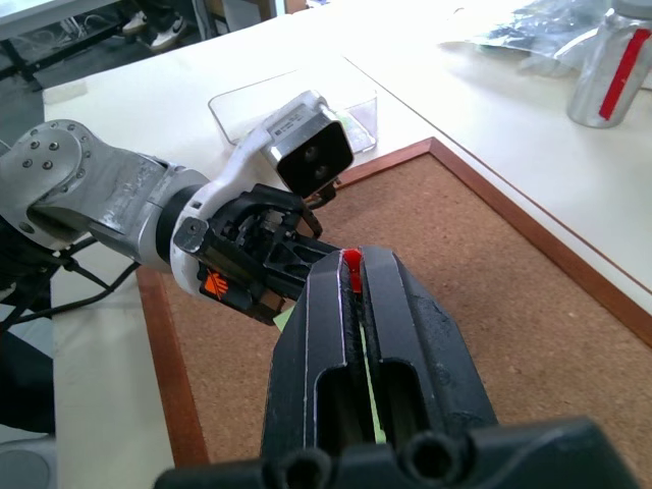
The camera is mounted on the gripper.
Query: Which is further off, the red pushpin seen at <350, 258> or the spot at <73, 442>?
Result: the spot at <73, 442>
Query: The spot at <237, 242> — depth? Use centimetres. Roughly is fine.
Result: 19cm
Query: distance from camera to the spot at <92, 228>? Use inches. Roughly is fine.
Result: 8in
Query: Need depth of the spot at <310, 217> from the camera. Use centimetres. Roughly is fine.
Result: 21cm
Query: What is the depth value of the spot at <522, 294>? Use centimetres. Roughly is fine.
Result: 28cm
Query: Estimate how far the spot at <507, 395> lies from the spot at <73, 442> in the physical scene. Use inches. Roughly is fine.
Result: 10in
